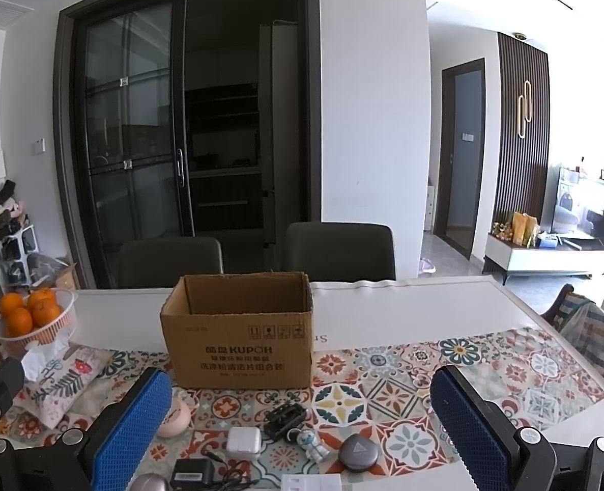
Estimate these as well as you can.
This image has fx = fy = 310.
Point to a grey rounded case, then give the depth in cm. Answer in JSON.

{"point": [357, 453], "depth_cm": 33.4}

What's the range from the camera to the cardboard box at <239, 336> (cm)? Answer in JSON.

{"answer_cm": 44.0}

Pixel <552, 216> — depth (cm)? Answer in JSON.

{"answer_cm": 247.4}

Is pixel <323, 96> less than 61cm out from the lens? Answer in JSON.

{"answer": false}

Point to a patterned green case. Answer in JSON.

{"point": null}

